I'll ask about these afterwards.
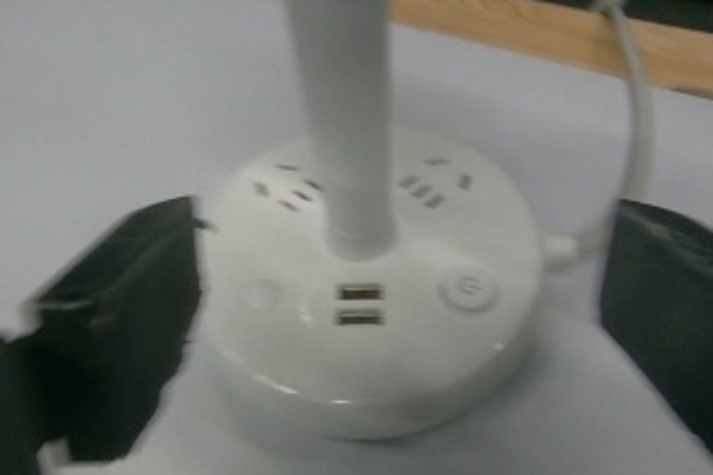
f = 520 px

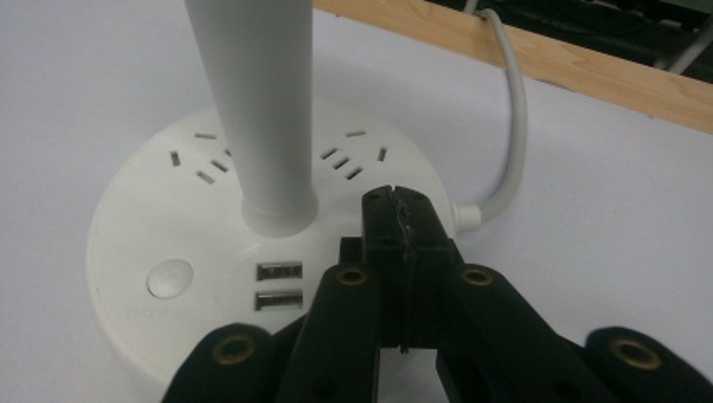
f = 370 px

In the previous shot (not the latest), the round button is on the right.
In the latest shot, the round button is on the left.
